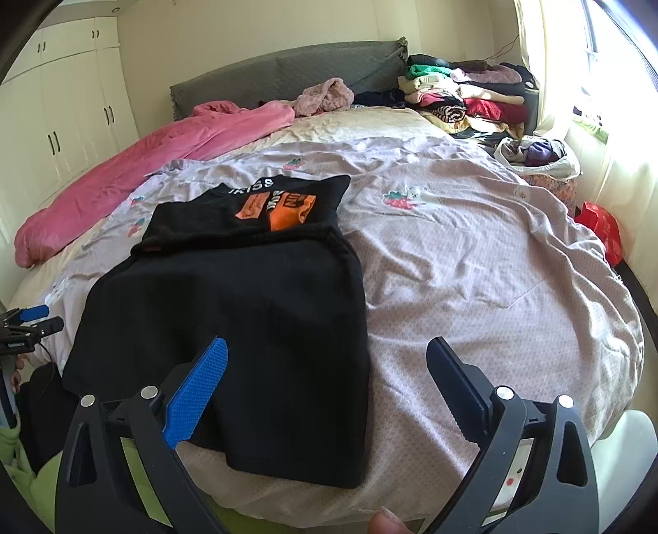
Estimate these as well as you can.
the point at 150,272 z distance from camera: 29 centimetres
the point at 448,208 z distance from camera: 34 centimetres
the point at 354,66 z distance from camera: 153 centimetres
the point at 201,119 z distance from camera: 100 centimetres
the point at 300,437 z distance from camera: 15 centimetres
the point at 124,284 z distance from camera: 28 centimetres
